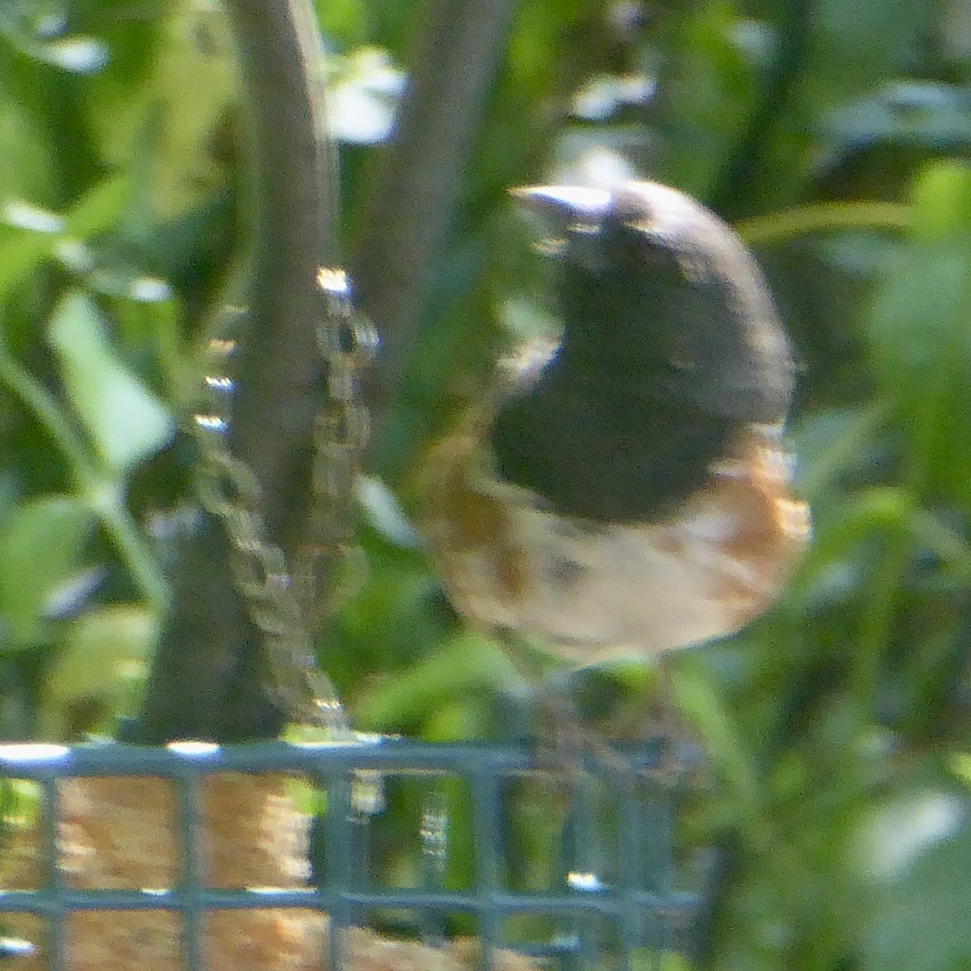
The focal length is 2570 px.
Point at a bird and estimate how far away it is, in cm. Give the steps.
Position in the image: (625, 441)
Edge pixels: (574, 666), (680, 192)
Size in pixels = √((680 - 574)² + (666 - 192)²) = 486 px
Physical size ≈ 8.3 cm
Depth = focal length · physical size / size in pixels = 2570 · 8.3 / 486 = 43.9 cm
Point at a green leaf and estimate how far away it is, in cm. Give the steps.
Position in the image: (106, 387)
Edge pixels: (61, 301), (142, 456)
Size in pixels = √((142 - 61)² + (456 - 301)²) = 175 px
Physical size ≈ 3.2 cm
Depth = focal length · physical size / size in pixels = 2570 · 3.2 / 175 = 47.0 cm
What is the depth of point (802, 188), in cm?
62.0
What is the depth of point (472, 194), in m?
0.563
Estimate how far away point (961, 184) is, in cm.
50.4
